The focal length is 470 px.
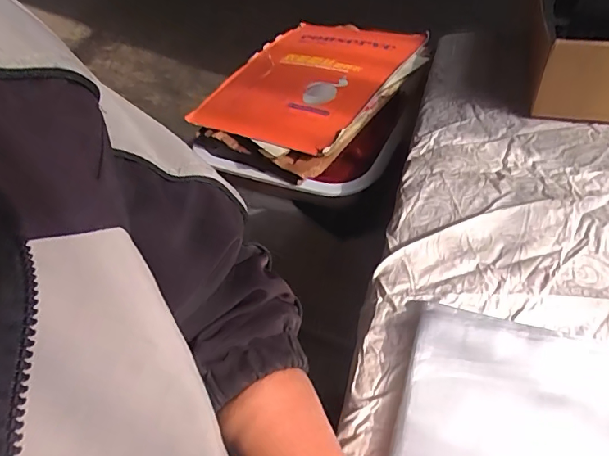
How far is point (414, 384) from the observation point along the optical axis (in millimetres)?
336

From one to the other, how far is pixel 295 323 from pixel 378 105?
411mm

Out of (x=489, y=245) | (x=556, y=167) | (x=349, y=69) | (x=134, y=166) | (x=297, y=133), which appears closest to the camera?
(x=134, y=166)

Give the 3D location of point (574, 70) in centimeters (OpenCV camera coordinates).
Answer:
(27.4, -15.9, 47.3)

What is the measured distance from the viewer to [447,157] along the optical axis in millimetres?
505

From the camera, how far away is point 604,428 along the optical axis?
0.31m

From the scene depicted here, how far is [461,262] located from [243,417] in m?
0.24

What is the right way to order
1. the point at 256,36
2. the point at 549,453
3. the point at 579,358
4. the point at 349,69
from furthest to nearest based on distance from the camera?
1. the point at 256,36
2. the point at 349,69
3. the point at 579,358
4. the point at 549,453

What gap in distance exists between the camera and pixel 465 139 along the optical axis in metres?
0.52

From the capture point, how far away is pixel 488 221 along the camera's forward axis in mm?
431

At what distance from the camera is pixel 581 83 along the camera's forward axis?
47.9 cm

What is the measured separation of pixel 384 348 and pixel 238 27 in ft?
3.65

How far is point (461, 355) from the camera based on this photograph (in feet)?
1.13

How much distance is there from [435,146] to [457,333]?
246mm

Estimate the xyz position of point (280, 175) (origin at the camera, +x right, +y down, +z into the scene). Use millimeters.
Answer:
(-31, -68, 605)

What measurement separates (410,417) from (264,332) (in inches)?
4.79

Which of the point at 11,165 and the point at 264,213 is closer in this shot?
the point at 11,165

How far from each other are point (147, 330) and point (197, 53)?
140.4 centimetres

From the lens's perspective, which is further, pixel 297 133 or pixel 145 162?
pixel 297 133

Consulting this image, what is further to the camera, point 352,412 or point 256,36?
point 256,36

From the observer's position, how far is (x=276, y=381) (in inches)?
11.21

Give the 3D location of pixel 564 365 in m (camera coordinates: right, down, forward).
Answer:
(0.186, 0.099, 0.334)

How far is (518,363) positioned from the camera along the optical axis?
0.34 metres
